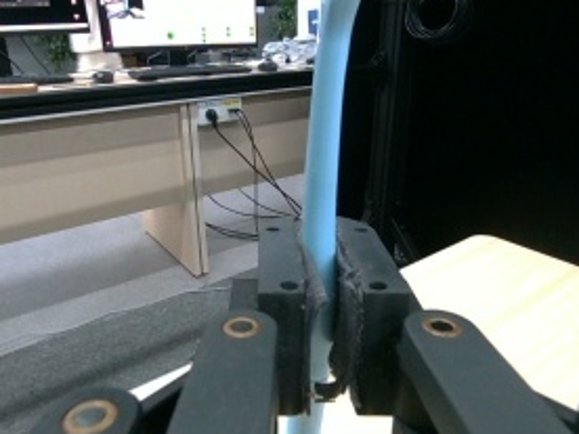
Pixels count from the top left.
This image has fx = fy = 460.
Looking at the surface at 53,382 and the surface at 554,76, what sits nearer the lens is the surface at 554,76.
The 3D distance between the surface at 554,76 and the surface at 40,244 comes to 208.7 centimeters.
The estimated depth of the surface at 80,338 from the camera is 146.7 centimeters.
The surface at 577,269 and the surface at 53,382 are 133.2 centimeters apart.
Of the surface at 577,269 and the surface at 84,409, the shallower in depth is the surface at 84,409.
